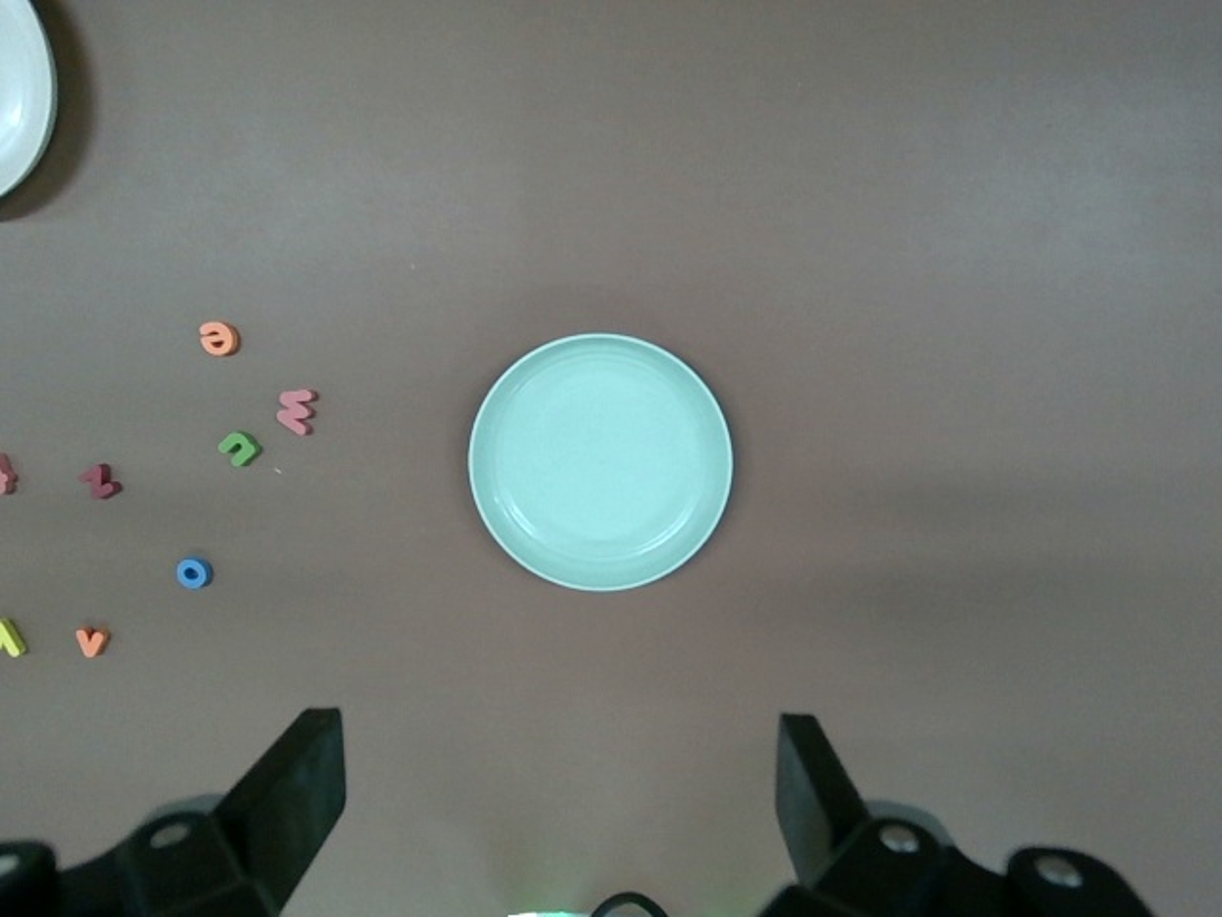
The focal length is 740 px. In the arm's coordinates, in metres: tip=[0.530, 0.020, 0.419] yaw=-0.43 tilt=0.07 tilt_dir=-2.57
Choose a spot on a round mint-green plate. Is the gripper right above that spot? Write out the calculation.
Round mint-green plate: pixel (600, 463)
Where the gripper would land: (617, 443)
Error right in the image ≈ -0.014 m
Error up in the image ≈ -0.016 m
Image right, in the arm's axes = (cos(yaw), sin(yaw)) = (cos(-0.43), sin(-0.43)) = (0.909, -0.417)
Image up, in the arm's axes = (-sin(yaw), cos(yaw)) = (0.417, 0.909)
Move = error right × image right + error up × image up = -0.014 × (0.909, -0.417) + (-0.016) × (0.417, 0.909) = (-0.019, -0.009) m
Target = tip + move = (0.530, 0.020) + (-0.019, -0.009) = (0.511, 0.011) m
Distance to move = √((-0.019)² + (-0.009)²) = 0.021 m
Lined up (within 0.02 m)? 0.021 ≥ 0.02, so no
